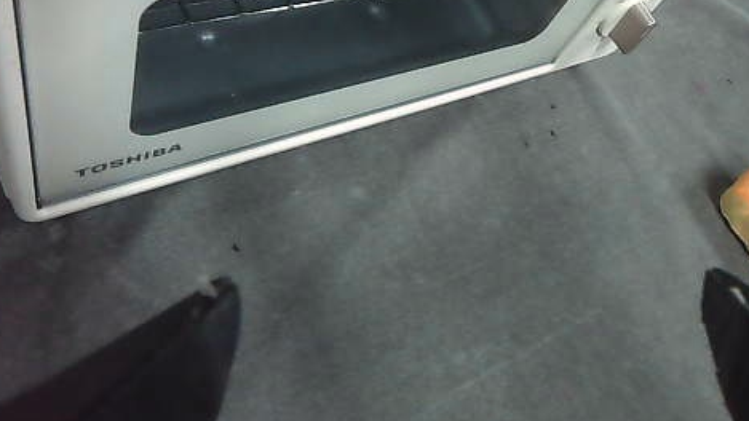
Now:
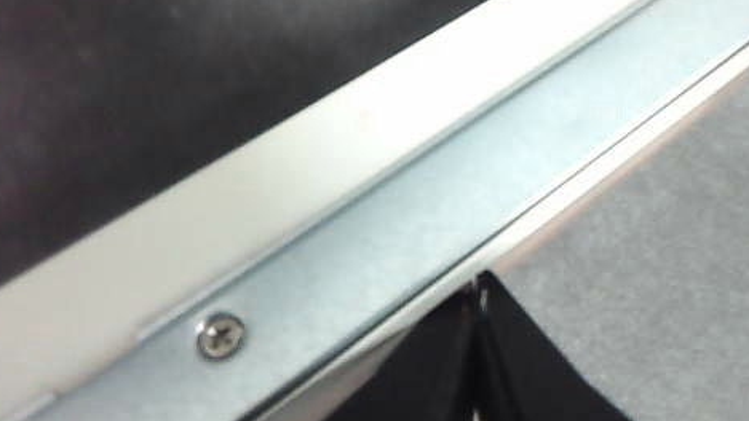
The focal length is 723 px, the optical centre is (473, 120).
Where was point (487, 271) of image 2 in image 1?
moved
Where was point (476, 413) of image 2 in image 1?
on the gripper
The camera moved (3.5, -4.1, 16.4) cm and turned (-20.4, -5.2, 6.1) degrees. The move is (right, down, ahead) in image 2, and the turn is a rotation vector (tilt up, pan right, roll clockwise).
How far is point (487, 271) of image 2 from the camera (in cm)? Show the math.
Match in image 1: it moved, so can't triangulate
Estimated depth ≈ 11.1 cm
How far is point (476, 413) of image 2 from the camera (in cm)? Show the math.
Match in image 1: it moves with the camera, so can't triangulate
Estimated depth ≈ 10.7 cm
